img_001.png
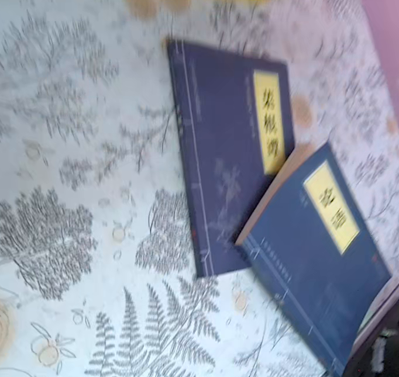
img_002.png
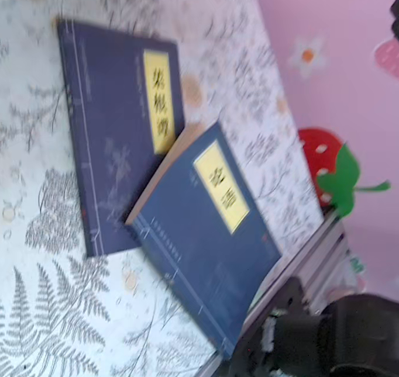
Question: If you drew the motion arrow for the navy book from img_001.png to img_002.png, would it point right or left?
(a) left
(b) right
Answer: (a) left

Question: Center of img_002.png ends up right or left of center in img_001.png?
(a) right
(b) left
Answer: (a) right

